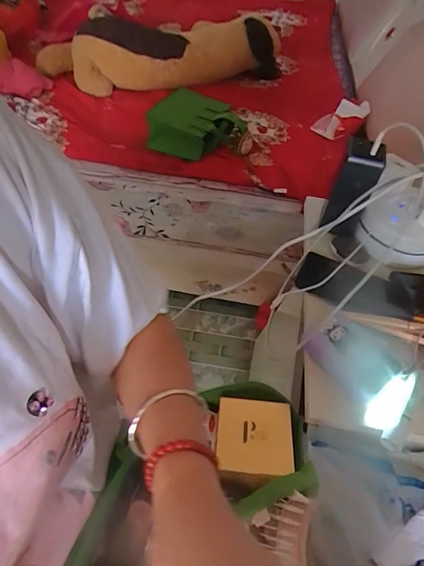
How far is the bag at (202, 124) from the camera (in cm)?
107.6
